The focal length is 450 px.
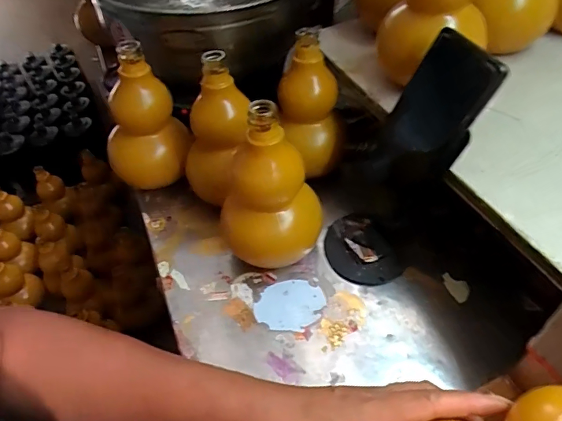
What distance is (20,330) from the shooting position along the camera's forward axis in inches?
12.89

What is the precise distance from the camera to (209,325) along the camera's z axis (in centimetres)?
44.1

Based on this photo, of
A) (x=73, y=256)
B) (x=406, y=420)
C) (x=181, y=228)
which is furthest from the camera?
(x=73, y=256)

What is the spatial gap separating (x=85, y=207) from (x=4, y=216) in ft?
0.644

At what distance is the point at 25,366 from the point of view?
0.317 metres

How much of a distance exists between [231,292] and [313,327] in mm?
90

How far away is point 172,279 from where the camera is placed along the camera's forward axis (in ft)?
1.568

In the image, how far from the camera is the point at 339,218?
0.519 metres

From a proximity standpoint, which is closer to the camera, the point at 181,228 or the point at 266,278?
the point at 266,278

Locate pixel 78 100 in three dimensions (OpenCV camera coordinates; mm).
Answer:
(-569, -310, 1254)

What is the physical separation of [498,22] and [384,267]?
0.926ft

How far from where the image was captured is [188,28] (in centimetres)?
49.5

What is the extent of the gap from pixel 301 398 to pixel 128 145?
0.358m

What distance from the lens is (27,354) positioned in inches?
12.55

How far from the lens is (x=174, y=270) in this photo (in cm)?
48.4

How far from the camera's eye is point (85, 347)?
0.328 meters

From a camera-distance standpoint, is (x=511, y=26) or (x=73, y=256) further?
(x=73, y=256)

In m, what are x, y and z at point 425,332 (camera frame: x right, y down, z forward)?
(0.136, 0.115, 0.436)

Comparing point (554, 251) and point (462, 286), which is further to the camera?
point (462, 286)

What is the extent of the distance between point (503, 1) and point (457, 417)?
1.331ft

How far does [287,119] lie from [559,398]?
0.370 metres

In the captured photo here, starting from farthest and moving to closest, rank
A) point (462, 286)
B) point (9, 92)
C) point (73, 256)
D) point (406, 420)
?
point (9, 92) > point (73, 256) > point (462, 286) > point (406, 420)

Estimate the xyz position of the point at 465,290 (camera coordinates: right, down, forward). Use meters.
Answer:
(0.182, 0.079, 0.458)
